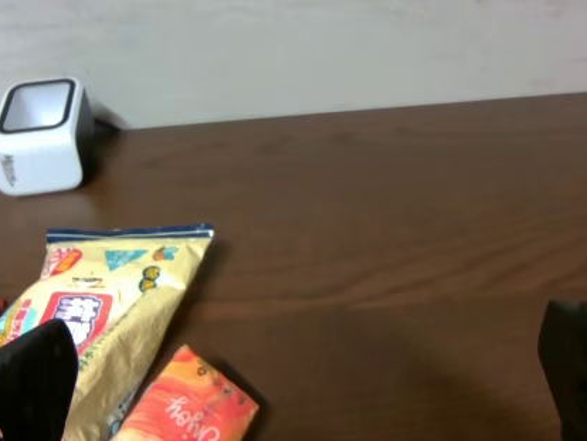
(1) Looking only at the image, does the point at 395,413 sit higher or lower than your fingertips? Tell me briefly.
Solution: In the image, the point at 395,413 appears lower than the fingertips.
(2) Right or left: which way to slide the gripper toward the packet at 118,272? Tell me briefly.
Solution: Left.
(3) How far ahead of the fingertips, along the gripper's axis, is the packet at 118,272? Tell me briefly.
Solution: 17.6 centimetres or so.
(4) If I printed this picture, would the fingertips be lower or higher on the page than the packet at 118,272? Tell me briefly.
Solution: The fingertips are lower in the picture.
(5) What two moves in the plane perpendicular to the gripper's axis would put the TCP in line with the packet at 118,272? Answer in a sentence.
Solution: Move the gripper 11.7 centimetres to the left and 10.6 centimetres down.
